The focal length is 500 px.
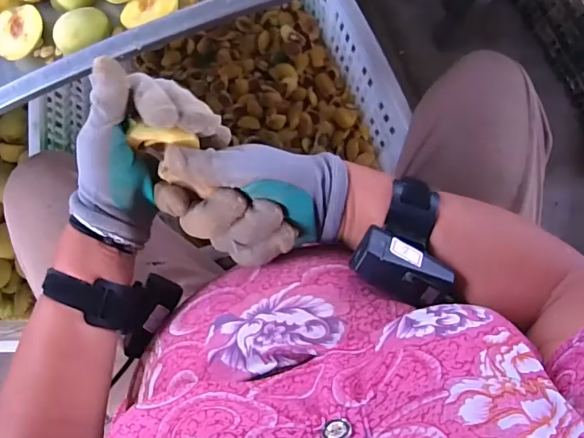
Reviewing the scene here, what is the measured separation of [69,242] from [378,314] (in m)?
0.24

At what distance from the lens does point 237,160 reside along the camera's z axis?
33.9cm

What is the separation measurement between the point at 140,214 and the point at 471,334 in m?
0.26

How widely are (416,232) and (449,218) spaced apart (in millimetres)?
28

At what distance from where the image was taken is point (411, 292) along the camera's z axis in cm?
32.4

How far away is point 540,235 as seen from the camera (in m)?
0.32

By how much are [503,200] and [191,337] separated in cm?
32.5

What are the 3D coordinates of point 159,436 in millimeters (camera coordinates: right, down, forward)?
(-65, 114, 234)

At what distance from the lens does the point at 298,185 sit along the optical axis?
13.80 inches

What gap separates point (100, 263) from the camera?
0.35m

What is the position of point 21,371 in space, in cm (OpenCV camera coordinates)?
(-19.6, 11.7, 31.6)

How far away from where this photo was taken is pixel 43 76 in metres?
0.41

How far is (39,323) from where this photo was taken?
33.1 cm

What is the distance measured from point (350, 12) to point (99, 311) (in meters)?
0.48

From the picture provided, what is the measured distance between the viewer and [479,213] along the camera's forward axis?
0.34 meters

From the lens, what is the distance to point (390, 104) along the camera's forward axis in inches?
24.51

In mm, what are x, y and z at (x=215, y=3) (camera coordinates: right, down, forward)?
(-61, -193, 412)
